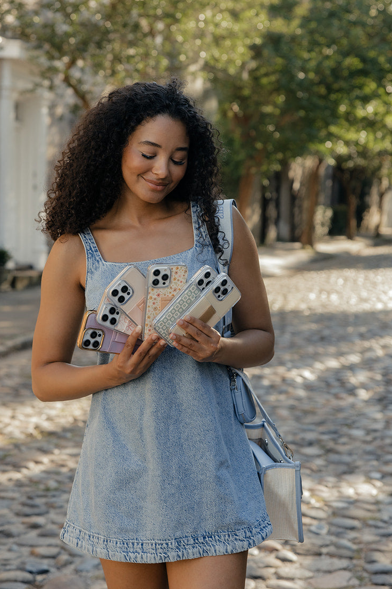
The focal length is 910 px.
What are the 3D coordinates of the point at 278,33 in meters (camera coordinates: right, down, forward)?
(1.90, -6.00, 21.00)

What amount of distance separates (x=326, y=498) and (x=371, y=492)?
0.30 meters

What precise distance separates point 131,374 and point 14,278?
1404 centimetres

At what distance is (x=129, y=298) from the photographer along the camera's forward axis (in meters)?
2.09

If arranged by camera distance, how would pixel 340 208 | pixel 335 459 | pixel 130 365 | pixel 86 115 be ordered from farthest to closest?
1. pixel 340 208
2. pixel 335 459
3. pixel 86 115
4. pixel 130 365

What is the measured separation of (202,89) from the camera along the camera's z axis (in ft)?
84.5

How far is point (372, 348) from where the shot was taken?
10.8 m

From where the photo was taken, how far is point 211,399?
7.14 feet

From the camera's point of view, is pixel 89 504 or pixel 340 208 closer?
pixel 89 504

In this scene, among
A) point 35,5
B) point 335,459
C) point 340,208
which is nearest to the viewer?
point 335,459

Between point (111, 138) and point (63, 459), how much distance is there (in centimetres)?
400

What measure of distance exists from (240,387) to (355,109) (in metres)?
20.6

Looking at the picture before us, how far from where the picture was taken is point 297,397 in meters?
8.00

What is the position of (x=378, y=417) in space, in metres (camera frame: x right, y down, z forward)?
(1.46, 0.98, 7.34)

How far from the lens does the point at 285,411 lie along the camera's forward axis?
745cm

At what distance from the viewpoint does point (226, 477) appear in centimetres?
214

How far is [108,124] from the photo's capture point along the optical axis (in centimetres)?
232

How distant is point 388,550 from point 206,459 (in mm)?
2654

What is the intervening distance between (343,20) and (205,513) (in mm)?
19648

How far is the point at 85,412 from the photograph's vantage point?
292 inches

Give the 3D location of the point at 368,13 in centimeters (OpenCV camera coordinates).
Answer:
(393, -639, 2078)

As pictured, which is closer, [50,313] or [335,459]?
[50,313]

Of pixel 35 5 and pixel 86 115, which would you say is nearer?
pixel 86 115
